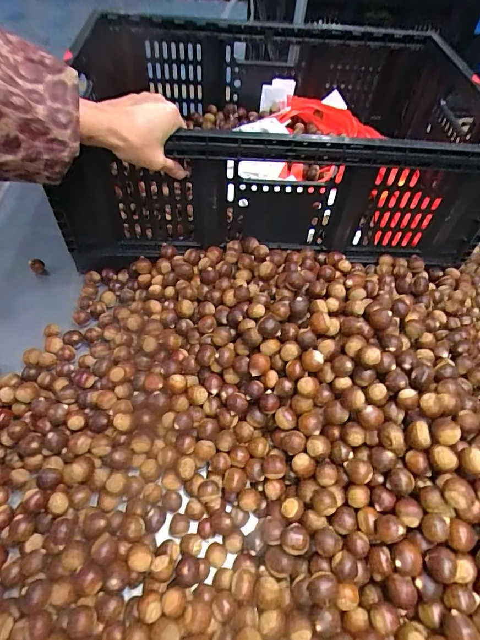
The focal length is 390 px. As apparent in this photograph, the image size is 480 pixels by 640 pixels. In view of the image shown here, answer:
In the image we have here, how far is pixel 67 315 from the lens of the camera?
1.690 ft

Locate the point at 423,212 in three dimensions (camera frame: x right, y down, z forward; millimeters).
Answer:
(251, -146, 527)

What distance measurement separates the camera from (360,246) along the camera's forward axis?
573 millimetres

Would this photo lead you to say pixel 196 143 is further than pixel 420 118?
No

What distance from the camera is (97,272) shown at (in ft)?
1.827

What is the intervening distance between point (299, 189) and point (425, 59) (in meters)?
0.363

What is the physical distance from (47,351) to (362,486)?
1.289 feet

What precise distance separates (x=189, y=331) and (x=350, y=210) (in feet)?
0.890

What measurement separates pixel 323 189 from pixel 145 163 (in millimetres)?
223

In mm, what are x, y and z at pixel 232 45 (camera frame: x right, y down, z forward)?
(-12, -411, 578)

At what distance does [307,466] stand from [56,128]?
14.69 inches

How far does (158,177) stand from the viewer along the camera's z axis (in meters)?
0.448

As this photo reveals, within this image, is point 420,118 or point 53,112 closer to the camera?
point 53,112

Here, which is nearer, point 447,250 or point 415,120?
point 447,250

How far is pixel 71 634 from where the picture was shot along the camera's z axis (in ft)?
1.025

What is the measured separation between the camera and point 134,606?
1.118 feet

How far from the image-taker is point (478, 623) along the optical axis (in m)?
0.300

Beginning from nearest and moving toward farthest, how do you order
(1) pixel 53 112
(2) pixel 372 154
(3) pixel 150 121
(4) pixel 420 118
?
(1) pixel 53 112
(3) pixel 150 121
(2) pixel 372 154
(4) pixel 420 118

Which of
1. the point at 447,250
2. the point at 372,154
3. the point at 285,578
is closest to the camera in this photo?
the point at 285,578

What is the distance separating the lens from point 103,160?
1.369ft

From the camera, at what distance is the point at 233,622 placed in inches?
12.89

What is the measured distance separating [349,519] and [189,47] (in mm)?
632

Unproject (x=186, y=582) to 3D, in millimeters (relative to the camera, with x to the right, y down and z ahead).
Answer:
(-47, 232, 340)
